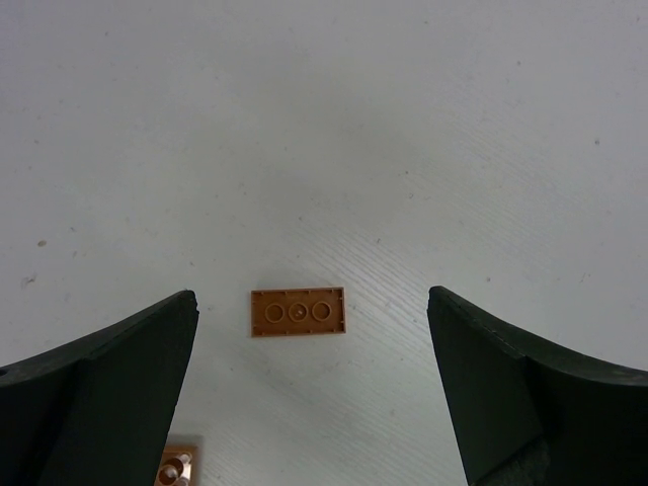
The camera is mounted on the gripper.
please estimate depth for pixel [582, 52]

Approx. 343 millimetres

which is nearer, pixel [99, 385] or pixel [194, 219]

Pixel [99, 385]

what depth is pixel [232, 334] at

Approx. 277 millimetres

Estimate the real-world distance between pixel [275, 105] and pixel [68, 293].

Approx. 203 millimetres

